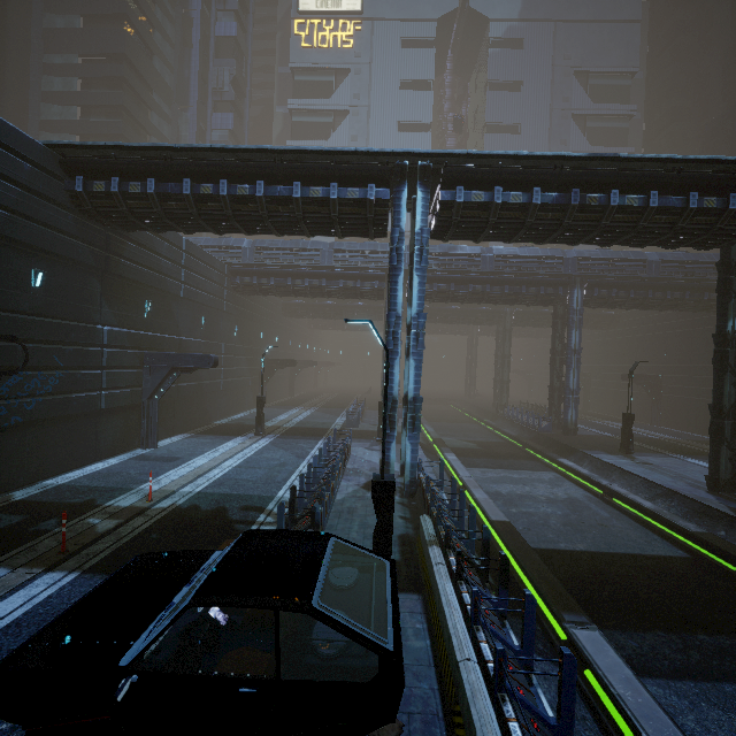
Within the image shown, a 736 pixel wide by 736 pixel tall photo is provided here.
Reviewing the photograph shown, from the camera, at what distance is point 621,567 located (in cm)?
1123

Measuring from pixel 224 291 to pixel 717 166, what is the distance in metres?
27.6

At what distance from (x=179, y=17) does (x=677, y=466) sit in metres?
68.4

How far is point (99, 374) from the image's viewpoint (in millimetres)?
15742

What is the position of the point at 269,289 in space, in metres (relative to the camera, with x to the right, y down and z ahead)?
(-7.74, -6.20, 28.98)

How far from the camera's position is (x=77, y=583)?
24.9 feet

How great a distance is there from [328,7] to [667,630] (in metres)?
74.1

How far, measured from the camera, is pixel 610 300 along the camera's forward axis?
27812mm

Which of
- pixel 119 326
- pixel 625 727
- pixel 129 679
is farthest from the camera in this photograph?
pixel 119 326

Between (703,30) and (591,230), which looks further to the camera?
(703,30)

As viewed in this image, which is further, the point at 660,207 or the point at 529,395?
the point at 529,395

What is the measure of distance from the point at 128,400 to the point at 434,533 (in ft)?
52.3

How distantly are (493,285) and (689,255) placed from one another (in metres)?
14.2

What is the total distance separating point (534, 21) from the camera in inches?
2053

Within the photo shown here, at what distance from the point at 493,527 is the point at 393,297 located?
849 cm

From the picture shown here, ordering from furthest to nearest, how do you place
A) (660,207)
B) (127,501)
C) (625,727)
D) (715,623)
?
(660,207), (127,501), (715,623), (625,727)

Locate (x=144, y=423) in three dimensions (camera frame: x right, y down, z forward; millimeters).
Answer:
(-11292, 2816, 18578)

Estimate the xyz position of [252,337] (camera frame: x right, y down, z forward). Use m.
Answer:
(-10.92, -2.88, 34.78)

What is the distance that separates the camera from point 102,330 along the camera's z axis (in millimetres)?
16000

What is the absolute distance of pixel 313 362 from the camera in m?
48.5

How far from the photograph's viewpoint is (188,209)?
1395 centimetres

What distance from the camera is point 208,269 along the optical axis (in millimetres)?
25109

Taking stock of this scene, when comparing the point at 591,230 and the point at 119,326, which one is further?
the point at 119,326
